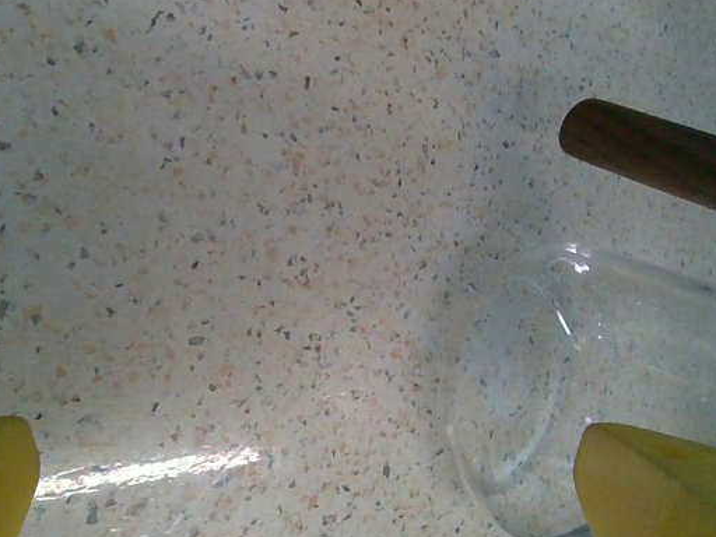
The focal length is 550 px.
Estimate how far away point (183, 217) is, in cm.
14.1
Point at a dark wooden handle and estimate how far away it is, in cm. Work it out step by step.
Location: (692, 164)
Opposite edges: (647, 185), (668, 122)
Span in the image = sqrt((668 - 647)^2 + (185 - 122)^2) = 66 px
Physical span: about 2.1 cm
Distance from the camera = focal length * physical span / span in the image = 550 * 2.1 / 66 = 17.5 cm
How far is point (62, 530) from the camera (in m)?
0.12
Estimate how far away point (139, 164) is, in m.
0.13
